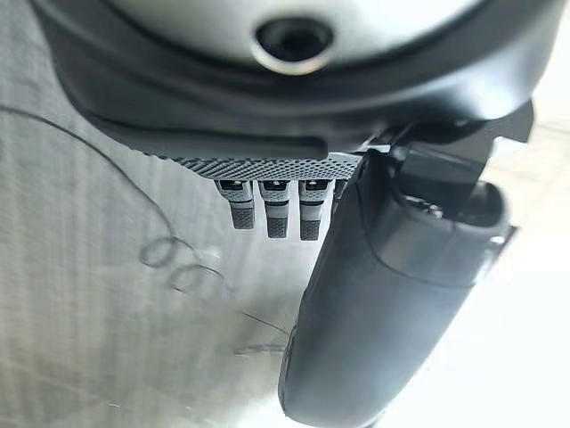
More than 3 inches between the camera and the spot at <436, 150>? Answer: no
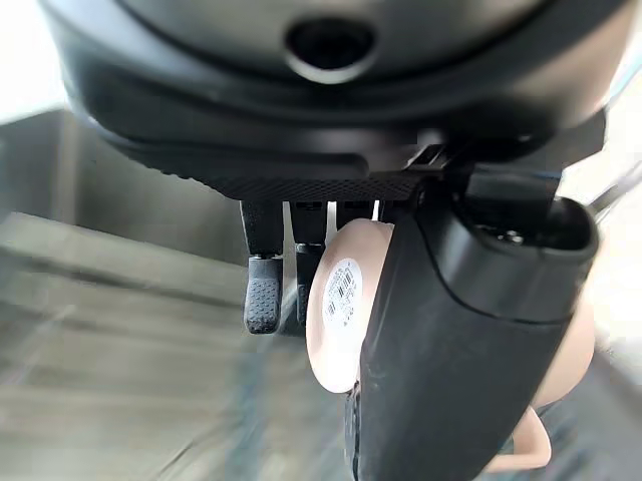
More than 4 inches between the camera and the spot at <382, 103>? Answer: no
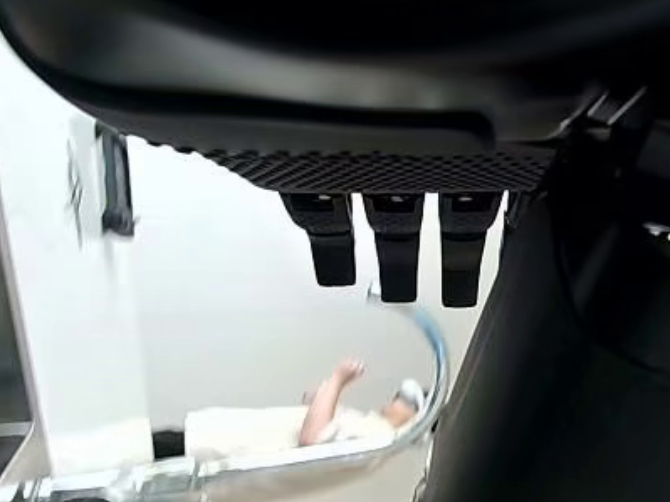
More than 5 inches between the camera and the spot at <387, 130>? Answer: no
